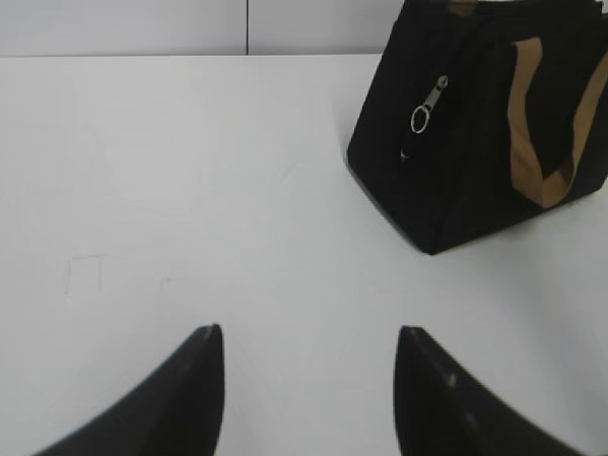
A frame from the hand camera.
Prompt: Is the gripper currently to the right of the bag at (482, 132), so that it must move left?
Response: no

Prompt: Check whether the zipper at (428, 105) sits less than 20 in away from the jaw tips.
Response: yes

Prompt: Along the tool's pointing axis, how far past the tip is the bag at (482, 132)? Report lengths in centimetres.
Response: 25.9 cm

